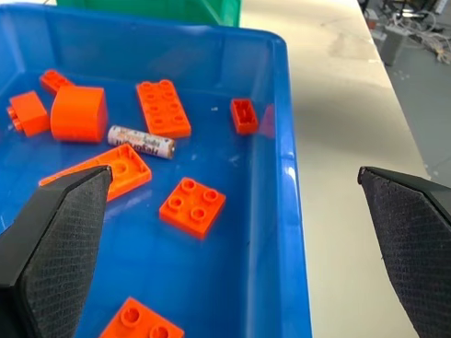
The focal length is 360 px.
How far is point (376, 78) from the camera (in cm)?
37.1
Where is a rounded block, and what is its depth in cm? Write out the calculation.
Pixel: (79, 108)
Edge pixels: (51, 112), (106, 115)
Apparent size = √((106 - 51)² + (115 - 112)²) = 55 px
True size ≈ 3.5 cm
Depth = focal length · true size / apparent size = 360 · 3.5 / 55 = 22.9 cm
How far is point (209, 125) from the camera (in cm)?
27.1
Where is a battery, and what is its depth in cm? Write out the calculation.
Pixel: (146, 143)
Edge pixels: (108, 133), (174, 150)
Apparent size = √((174 - 108)² + (150 - 133)²) = 68 px
True size ≈ 4.6 cm
Depth = focal length · true size / apparent size = 360 · 4.6 / 68 = 24.4 cm
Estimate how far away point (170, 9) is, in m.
0.29
